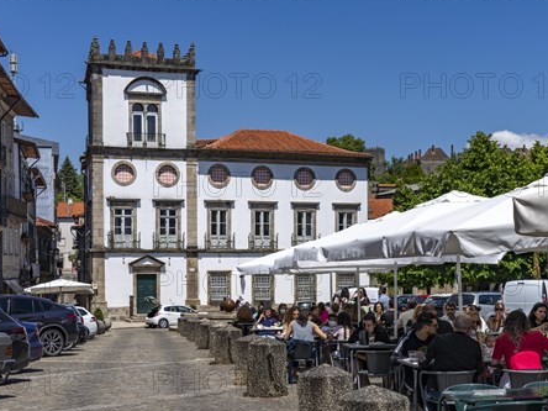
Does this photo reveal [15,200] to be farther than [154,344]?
Yes

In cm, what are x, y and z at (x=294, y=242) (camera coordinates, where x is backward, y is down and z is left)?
(-6394, 246, -135)

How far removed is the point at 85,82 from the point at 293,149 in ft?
49.0

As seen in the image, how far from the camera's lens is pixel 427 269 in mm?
53332

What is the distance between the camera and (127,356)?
27304 millimetres

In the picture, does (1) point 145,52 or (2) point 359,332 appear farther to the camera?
(1) point 145,52

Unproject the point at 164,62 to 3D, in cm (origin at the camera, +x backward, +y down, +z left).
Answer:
(-6232, -924, 705)

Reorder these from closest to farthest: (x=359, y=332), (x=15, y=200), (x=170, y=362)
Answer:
(x=359, y=332) → (x=170, y=362) → (x=15, y=200)

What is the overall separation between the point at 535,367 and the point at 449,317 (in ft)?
24.1

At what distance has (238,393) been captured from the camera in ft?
52.8

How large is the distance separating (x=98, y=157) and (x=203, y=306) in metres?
11.4

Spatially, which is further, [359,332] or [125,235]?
[125,235]

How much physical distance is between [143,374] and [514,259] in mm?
33855

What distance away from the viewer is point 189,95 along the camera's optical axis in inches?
2454

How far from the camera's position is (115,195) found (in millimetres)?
60264

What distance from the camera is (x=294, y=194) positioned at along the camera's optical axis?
64328 mm

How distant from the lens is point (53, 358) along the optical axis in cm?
2668

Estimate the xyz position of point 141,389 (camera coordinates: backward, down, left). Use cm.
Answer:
(-1729, 331, 239)

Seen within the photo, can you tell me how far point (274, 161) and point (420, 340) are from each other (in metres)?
51.6

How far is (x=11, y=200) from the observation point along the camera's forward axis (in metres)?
52.5

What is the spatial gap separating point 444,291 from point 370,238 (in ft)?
196

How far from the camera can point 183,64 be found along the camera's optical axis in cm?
6272

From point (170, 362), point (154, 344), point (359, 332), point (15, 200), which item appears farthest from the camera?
point (15, 200)
